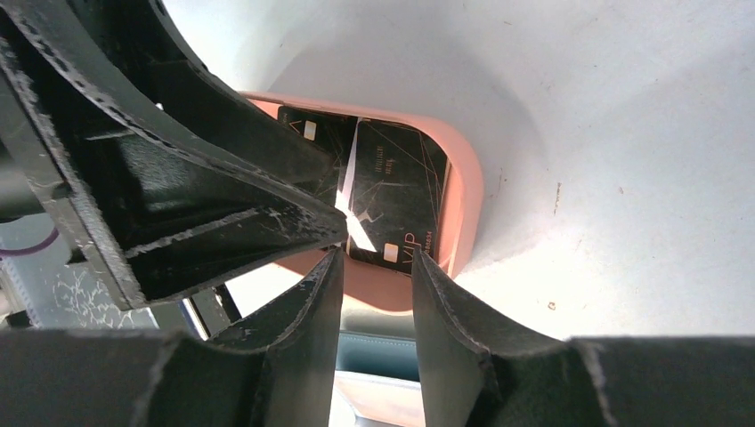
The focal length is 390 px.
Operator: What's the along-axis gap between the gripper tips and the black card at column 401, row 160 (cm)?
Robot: That'd be 7.7 cm.
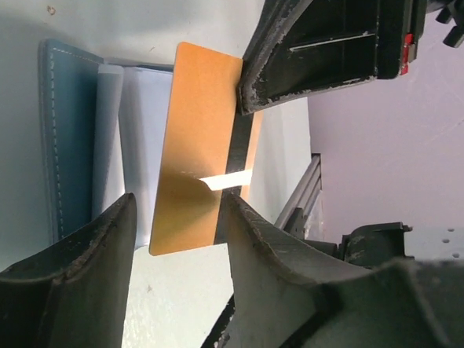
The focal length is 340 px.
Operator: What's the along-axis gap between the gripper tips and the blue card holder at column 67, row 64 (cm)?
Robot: That'd be 5.1 cm.
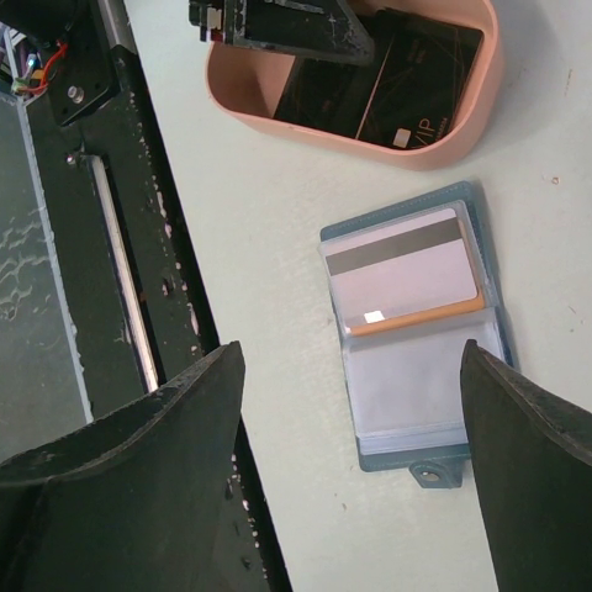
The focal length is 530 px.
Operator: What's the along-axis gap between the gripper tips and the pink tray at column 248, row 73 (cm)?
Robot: That'd be 28.4 cm.
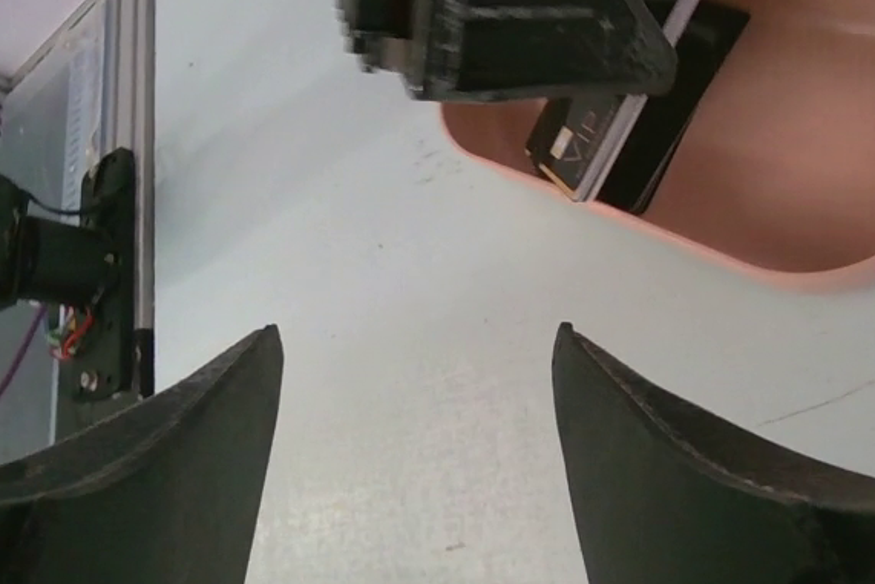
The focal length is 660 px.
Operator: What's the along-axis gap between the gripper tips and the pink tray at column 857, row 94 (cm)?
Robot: That'd be 10.7 cm.
